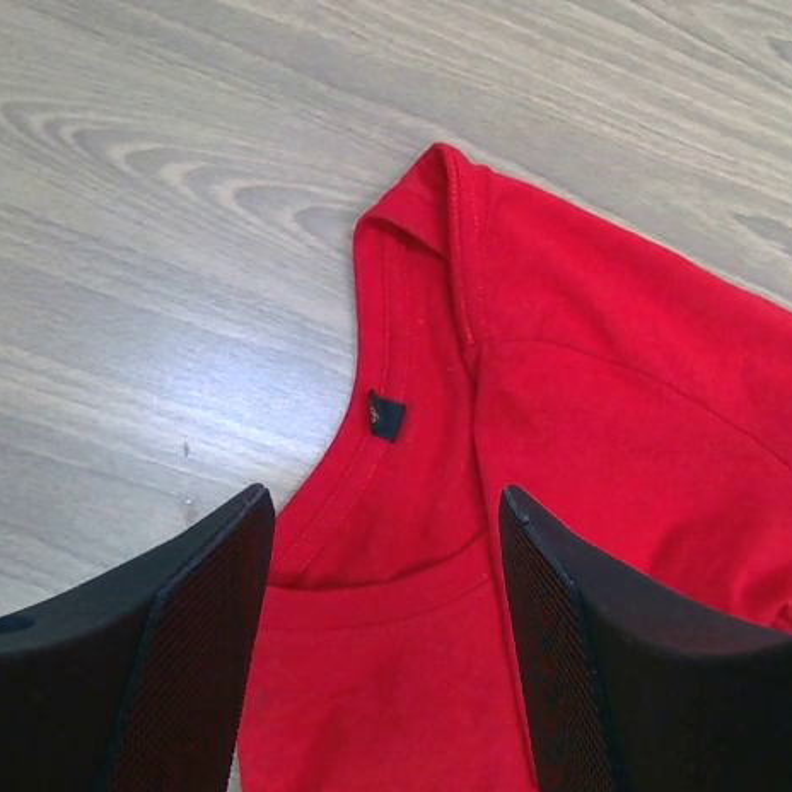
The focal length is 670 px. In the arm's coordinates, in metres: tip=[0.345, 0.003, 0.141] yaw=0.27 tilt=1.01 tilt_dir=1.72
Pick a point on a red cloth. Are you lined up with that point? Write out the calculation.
Red cloth: pixel (760, 461)
Going straight down, the gripper lands at: (339, 501)
Gap right in the picture: about 0.187 m
Gap up in the picture: about 0.018 m
Picture right, in the arm's axes = (cos(yaw), sin(yaw)) = (cos(0.27), sin(0.27)) = (0.964, 0.267)
Picture up, in the arm's axes = (-sin(yaw), cos(yaw)) = (-0.267, 0.964)
Move = gap right * picture right + gap up * picture up = 0.187 * (0.964, 0.267) + 0.018 * (-0.267, 0.964) = (0.175, 0.067) m
New position = tip + move = (0.345, 0.003) + (0.175, 0.067) = (0.520, 0.070) m
Length of the move = sqrt(0.175^2 + 0.067^2) = 0.187 m
Lined up (within 0.02 m)? 0.187 >= 0.02, so no
